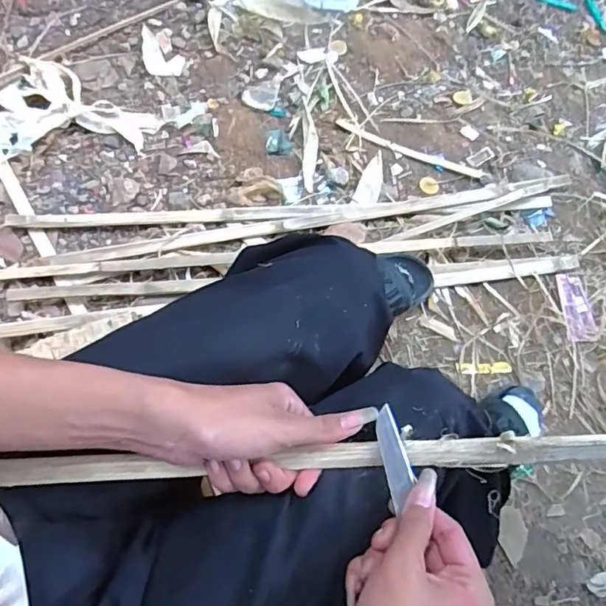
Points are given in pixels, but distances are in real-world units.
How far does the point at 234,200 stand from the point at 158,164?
0.175m

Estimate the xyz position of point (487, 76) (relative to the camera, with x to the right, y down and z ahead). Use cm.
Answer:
(38.2, -46.9, 110.0)

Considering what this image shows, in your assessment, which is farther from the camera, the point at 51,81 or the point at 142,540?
the point at 51,81

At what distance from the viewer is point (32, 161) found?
39.32 inches

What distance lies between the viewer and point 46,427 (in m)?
0.316

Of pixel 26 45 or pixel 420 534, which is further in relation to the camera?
pixel 26 45

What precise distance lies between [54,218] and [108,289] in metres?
0.170

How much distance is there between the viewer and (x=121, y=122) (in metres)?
1.023

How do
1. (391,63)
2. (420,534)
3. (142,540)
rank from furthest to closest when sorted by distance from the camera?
(391,63)
(142,540)
(420,534)

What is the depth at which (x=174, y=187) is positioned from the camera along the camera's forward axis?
99.4 cm

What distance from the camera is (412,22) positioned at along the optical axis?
3.727ft

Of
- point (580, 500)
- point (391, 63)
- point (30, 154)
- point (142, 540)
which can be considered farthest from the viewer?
point (391, 63)

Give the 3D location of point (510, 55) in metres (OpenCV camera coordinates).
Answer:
(0.438, -0.522, 1.122)

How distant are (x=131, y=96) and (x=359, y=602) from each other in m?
1.029

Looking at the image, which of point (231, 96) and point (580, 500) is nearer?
point (580, 500)

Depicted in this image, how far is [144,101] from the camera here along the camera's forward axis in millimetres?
1062

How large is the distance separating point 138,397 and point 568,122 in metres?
1.068

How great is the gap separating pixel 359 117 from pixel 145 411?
0.884 m

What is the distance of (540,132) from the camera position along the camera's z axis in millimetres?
1061

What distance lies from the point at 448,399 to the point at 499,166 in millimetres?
756

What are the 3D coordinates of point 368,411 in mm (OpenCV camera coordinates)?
(45, 75, 368)

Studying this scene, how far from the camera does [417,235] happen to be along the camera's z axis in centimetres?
92.8

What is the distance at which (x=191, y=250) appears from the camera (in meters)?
0.920
